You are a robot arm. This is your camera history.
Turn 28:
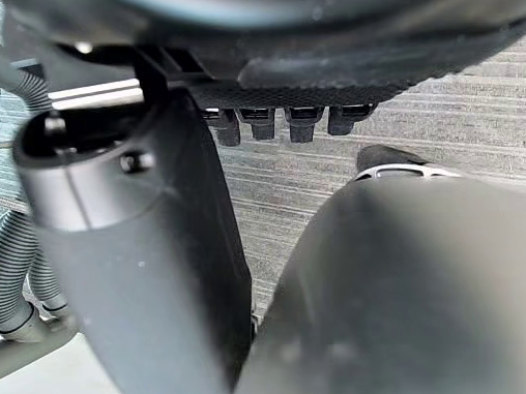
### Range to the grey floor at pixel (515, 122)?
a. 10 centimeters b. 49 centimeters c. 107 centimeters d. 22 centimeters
b.

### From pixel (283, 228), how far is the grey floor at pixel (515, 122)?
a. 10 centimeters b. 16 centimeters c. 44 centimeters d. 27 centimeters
c.

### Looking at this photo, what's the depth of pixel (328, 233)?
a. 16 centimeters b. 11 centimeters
b.

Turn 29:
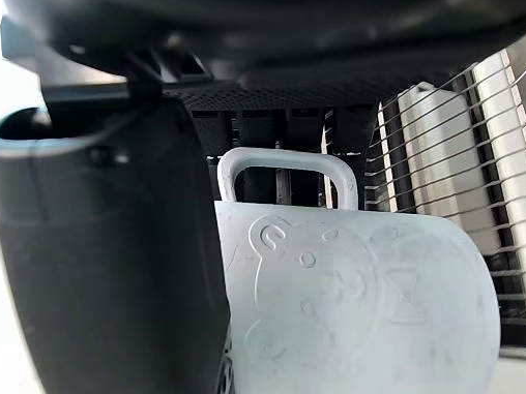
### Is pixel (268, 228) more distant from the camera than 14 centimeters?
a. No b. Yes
a.

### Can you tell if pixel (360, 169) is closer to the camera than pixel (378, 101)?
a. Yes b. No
b.

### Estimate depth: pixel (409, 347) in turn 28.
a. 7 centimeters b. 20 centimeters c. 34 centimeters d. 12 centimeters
a.

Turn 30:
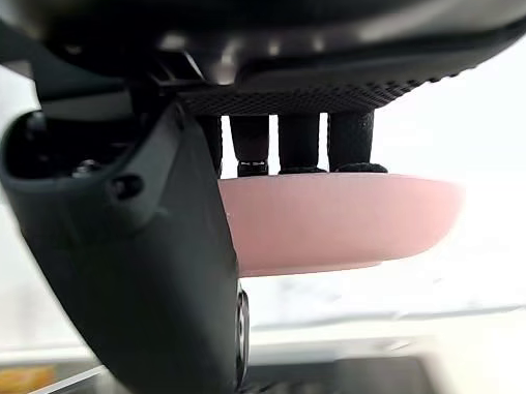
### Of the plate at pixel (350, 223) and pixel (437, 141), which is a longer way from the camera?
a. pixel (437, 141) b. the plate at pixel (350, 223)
a.

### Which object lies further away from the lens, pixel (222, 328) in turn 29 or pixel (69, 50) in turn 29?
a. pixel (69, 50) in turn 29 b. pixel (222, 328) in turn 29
b.

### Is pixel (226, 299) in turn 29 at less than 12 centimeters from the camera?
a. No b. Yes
b.

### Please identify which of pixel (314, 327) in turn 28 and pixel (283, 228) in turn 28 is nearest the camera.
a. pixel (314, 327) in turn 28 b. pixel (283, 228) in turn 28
a.

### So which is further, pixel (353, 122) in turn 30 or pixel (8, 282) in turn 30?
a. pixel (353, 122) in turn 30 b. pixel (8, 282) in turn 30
b.

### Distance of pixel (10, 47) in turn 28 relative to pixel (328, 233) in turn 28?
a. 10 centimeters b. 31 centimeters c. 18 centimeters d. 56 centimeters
a.

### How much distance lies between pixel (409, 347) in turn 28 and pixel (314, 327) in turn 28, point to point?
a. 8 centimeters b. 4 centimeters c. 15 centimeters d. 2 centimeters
d.

